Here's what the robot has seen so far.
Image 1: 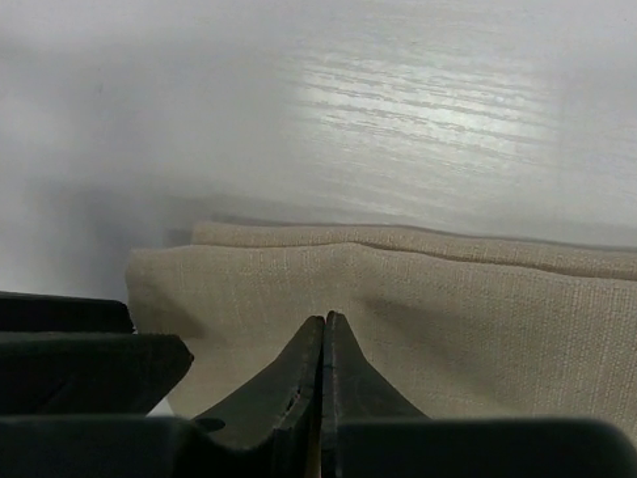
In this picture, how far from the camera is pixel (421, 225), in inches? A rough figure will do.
6 inches
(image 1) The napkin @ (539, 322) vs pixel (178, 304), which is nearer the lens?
The napkin @ (539, 322)
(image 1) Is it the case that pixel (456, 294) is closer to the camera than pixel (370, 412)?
Nope
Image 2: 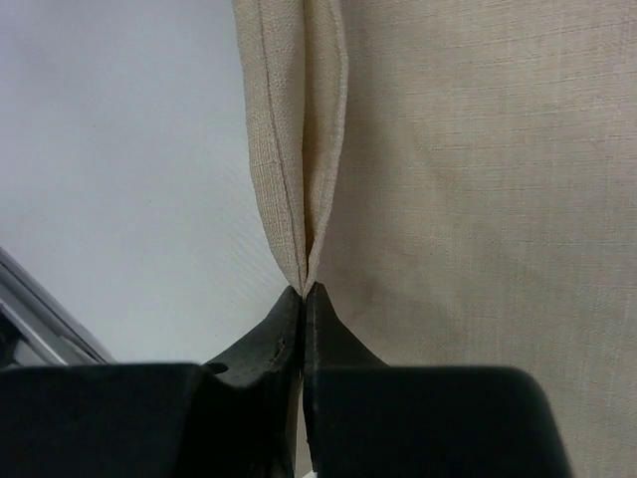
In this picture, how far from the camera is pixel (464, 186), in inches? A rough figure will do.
6 inches
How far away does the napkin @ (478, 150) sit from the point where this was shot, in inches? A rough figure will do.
5 inches
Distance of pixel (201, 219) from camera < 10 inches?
Yep
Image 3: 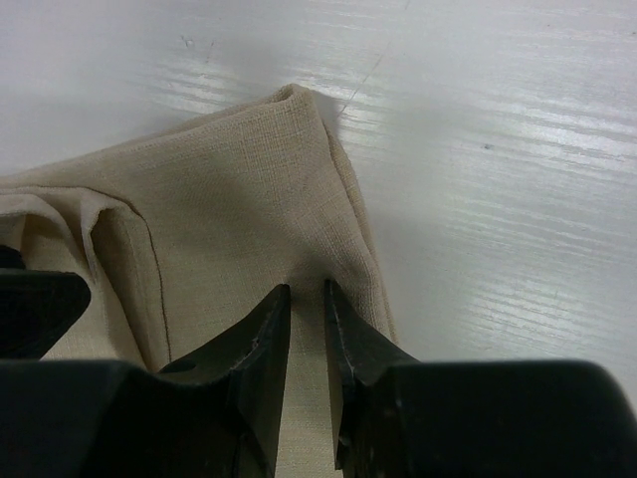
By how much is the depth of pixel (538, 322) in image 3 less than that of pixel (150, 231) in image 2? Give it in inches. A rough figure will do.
3 inches
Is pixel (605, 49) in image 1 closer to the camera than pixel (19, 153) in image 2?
Yep
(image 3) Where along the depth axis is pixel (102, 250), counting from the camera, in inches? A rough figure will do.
6 inches
